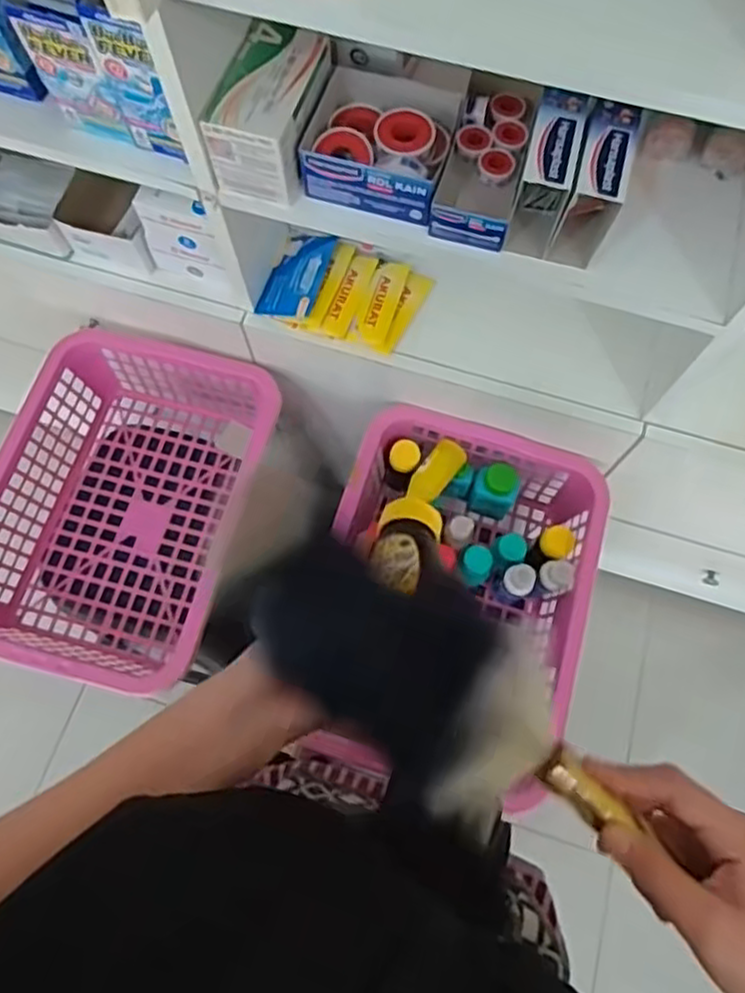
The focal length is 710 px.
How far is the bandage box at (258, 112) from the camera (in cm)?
63.8
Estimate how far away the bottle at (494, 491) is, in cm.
95.3
